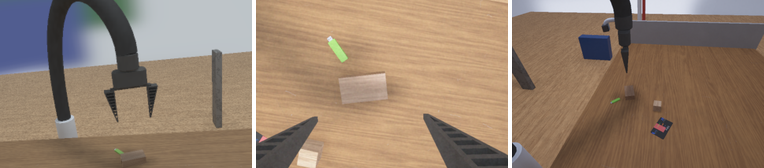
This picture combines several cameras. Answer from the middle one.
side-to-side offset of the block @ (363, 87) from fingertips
18 mm to the left
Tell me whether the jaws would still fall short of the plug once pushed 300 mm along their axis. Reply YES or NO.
NO
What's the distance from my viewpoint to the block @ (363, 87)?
278 mm
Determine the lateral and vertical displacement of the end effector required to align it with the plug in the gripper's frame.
62 mm to the left, 60 mm up
